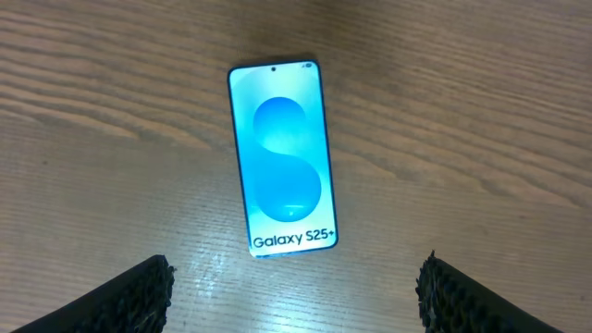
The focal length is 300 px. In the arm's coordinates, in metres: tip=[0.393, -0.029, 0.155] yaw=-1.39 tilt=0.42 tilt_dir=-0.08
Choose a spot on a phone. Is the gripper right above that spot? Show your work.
Phone: at (276, 89)
Spot straight below the gripper: (275, 198)
Gap right in the image ≈ 0.000 m
Gap up in the image ≈ 0.089 m
Image right, in the arm's axes = (cos(yaw), sin(yaw)) = (cos(-1.39), sin(-1.39)) = (0.180, -0.984)
Image up, in the arm's axes = (-sin(yaw), cos(yaw)) = (0.984, 0.180)
Move = gap right × image right + gap up × image up = 0.000 × (0.180, -0.984) + 0.089 × (0.984, 0.180) = (0.088, 0.016) m
Target = tip + move = (0.393, -0.029) + (0.088, 0.016) = (0.481, -0.013) m
Length of the move = √(0.088² + 0.016²) = 0.089 m
Lined up (within 0.02 m)? 0.089 ≥ 0.02, so no
